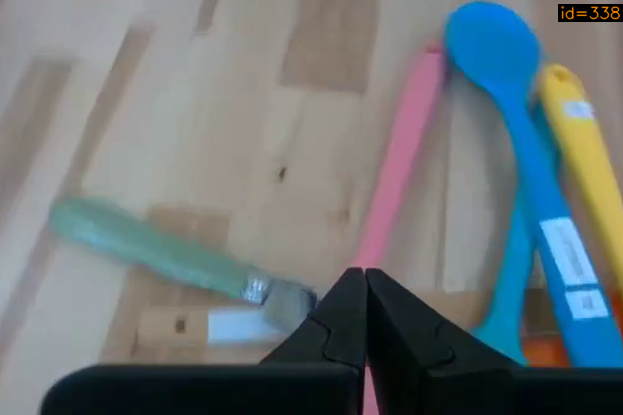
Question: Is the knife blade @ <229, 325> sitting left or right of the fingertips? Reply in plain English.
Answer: Left for the knife blade @ <229, 325>.

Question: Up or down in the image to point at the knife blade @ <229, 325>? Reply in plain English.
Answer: Direction: down.

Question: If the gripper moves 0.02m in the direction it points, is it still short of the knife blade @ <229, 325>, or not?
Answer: Yes.

